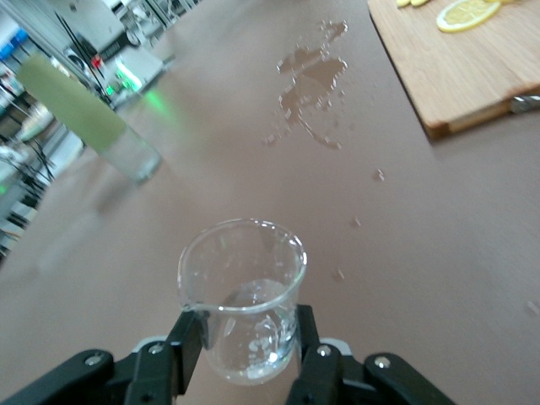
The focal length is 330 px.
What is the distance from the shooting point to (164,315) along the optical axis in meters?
0.34

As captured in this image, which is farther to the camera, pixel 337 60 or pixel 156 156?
pixel 156 156

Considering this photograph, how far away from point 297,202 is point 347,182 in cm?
5.4

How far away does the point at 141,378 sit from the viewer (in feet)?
0.32

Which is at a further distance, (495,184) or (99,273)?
(99,273)

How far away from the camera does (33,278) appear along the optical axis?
23.18 inches

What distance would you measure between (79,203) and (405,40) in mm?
682

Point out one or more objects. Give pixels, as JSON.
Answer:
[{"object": "glass", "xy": [242, 297]}]

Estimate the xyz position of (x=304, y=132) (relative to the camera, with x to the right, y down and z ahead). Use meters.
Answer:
(0.040, -0.089, 0.406)

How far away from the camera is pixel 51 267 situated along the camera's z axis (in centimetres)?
57.6

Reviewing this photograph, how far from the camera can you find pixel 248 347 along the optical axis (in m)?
0.13

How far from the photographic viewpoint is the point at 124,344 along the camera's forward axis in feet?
1.14

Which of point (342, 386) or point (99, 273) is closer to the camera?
point (342, 386)

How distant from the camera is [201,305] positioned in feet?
0.43

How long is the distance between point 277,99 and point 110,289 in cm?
35.9

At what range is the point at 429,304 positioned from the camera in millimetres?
210

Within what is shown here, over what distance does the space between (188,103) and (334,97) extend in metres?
0.40

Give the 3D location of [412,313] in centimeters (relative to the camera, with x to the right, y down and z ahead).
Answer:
(9.1, 7.2, 21.2)
